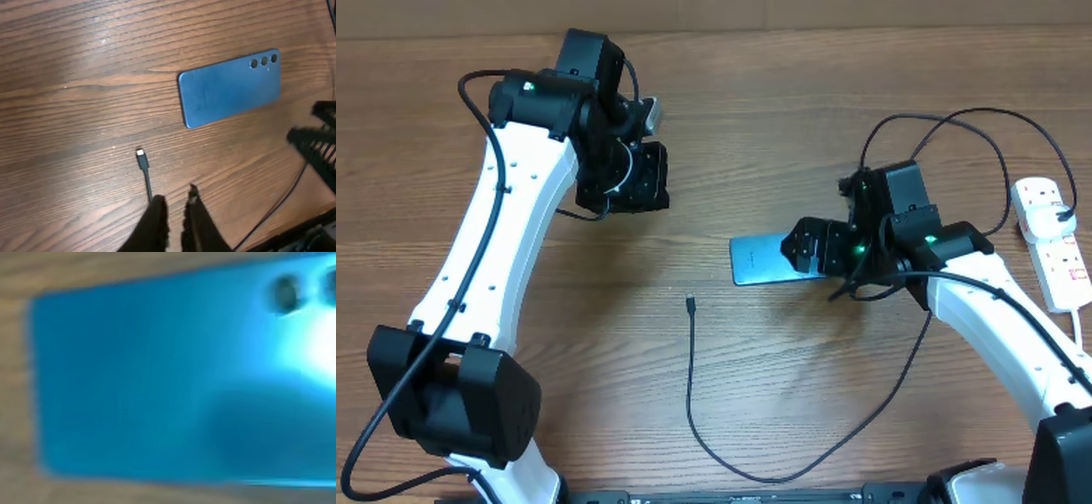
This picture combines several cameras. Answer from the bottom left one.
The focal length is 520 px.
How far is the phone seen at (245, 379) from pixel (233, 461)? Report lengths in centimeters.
Looks like 2.9 cm.
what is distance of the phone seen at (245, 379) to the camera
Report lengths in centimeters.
The camera is 17.4 cm from the phone seen at (245, 379).
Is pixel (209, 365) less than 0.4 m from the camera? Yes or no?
Yes
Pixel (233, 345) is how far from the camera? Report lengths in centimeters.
Around 17.5 cm.
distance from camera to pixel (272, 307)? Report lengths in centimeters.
About 16.7 cm.
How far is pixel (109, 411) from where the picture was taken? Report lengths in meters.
Roughly 0.202 m.
